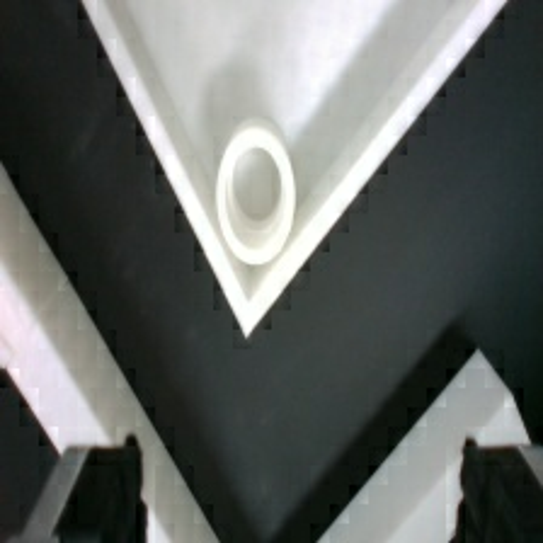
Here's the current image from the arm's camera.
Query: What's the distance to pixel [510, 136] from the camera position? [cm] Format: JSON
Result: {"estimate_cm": 18.3}
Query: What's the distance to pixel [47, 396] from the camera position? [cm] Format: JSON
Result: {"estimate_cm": 17.0}
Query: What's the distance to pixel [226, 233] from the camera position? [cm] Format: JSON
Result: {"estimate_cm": 15.3}
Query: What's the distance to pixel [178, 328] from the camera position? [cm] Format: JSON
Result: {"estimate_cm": 19.2}
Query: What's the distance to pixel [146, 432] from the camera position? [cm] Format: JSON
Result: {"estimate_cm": 18.6}
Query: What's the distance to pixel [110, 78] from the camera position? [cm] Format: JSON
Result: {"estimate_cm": 16.9}
